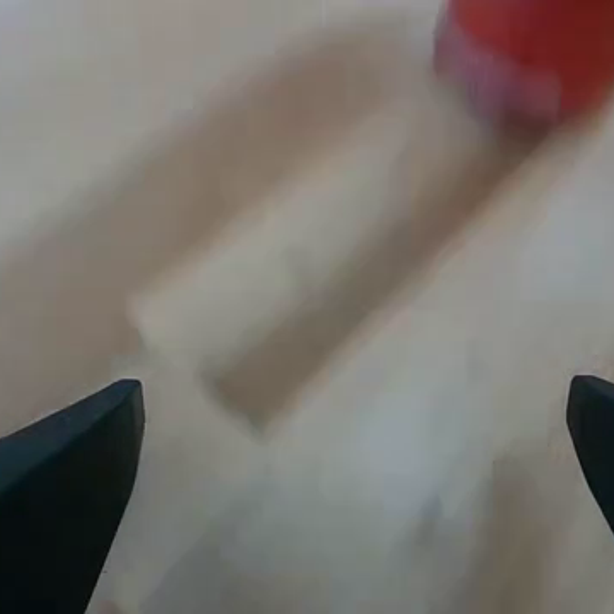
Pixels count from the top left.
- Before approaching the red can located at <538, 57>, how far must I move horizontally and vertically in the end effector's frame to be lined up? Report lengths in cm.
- 6 cm right, 7 cm up.
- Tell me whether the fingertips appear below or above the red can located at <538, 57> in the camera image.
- Below.
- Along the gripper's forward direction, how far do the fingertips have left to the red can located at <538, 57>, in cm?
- 8 cm.
